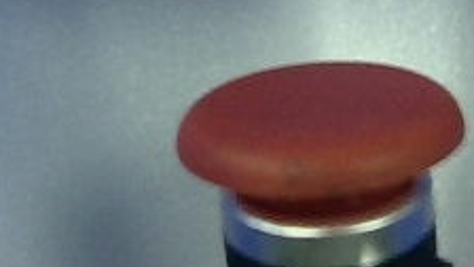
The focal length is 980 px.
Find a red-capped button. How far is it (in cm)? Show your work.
Position in the image: (312, 143)
Endpoints: (178, 140), (460, 140)
Span in pixels = 460 − 178 = 282 px
Physical span ≈ 4.0 cm
Depth = focal length × physical span ÷ span in pixels = 980 × 4.0 ÷ 282 = 13.9 cm
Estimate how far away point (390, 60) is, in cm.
17.5
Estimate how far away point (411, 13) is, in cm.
17.3
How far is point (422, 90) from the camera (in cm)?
14.4
